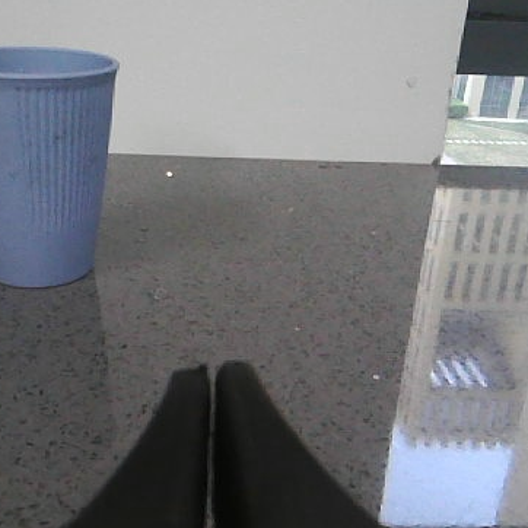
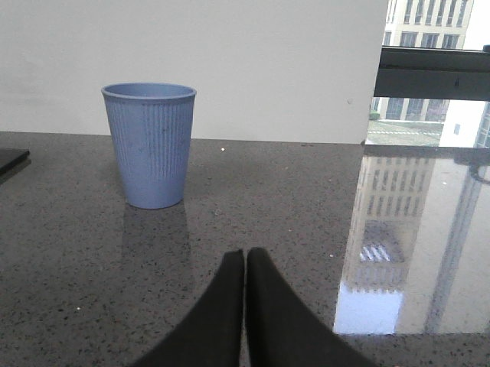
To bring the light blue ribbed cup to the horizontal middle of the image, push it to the right.
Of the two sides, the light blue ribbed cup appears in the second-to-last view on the left.
